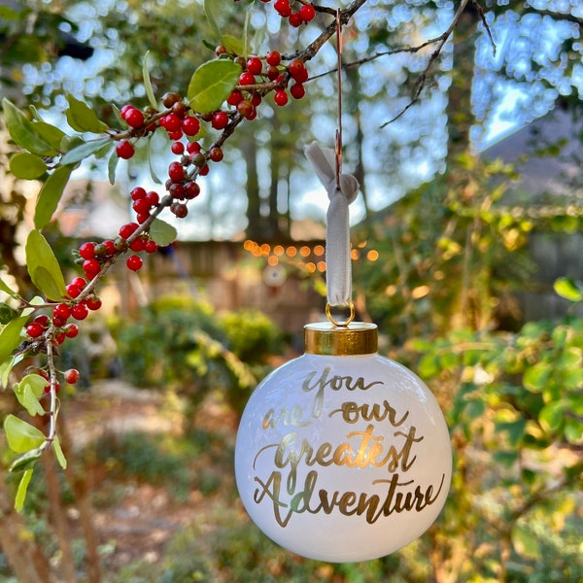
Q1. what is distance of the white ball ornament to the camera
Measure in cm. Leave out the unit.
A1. 31.4

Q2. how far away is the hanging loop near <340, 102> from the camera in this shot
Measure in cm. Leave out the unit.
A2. 31.9

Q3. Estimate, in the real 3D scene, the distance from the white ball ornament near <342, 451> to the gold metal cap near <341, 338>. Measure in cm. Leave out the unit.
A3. 4.3

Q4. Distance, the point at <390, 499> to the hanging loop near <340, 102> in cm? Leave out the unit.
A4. 14.7

